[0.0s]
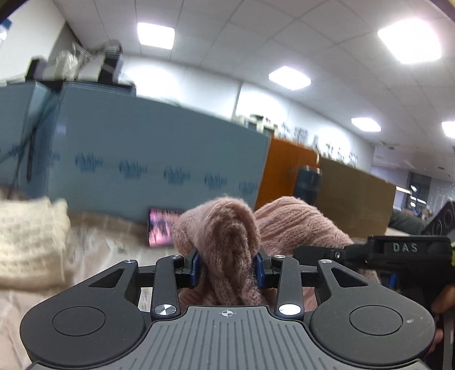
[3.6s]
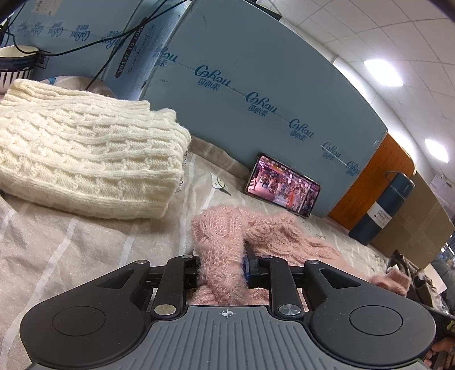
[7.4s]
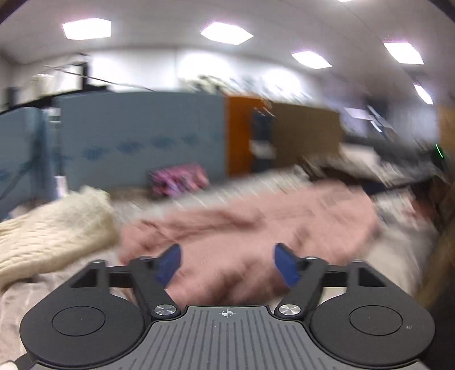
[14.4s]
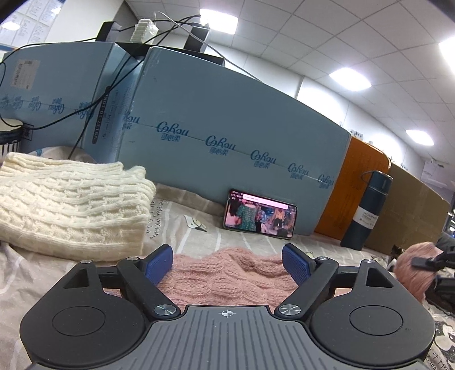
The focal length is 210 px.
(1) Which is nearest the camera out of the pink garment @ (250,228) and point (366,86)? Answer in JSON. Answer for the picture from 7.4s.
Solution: {"answer": "pink garment @ (250,228)"}
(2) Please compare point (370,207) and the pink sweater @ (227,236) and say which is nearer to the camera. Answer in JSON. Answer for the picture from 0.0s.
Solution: {"answer": "pink sweater @ (227,236)"}
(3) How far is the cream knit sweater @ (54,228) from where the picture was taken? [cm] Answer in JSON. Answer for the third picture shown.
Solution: {"answer_cm": 25.7}
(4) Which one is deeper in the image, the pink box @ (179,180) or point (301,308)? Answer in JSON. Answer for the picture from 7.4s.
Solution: {"answer": "pink box @ (179,180)"}
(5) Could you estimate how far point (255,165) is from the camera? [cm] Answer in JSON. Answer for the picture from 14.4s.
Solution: {"answer_cm": 40.2}
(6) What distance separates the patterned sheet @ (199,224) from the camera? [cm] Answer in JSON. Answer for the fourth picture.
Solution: {"answer_cm": 34.2}
